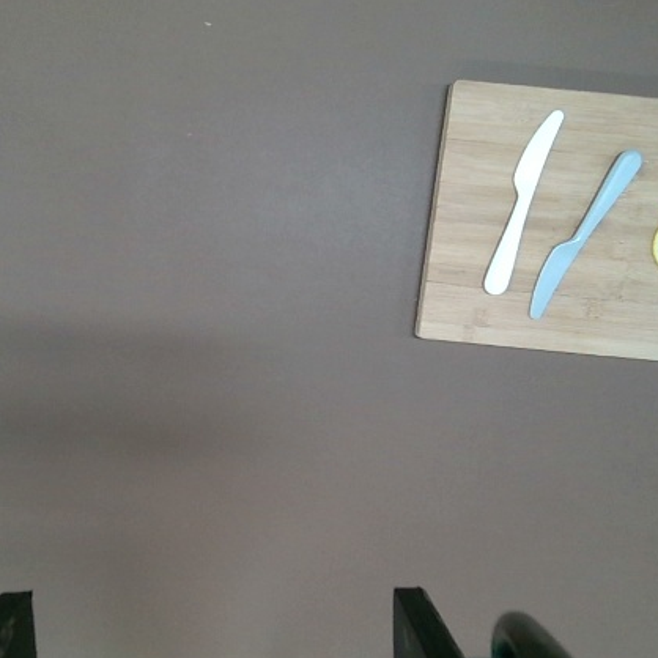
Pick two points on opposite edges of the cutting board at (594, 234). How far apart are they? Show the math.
Real size: about 23.9 cm
Edge pixels: (583, 353), (607, 95)
Apparent size = sqrt((607 - 583)^2 + (353 - 95)^2) = 259 px
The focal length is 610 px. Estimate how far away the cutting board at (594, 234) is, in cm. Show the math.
Distance = focal length * real size / apparent size = 610 * 23.9 / 259 = 56.3 cm
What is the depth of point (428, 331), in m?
0.592
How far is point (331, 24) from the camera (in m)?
0.550
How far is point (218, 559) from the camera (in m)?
0.653
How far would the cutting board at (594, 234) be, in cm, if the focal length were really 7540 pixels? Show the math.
Distance = focal length * real size / apparent size = 7540 * 23.9 / 259 = 695.8 cm
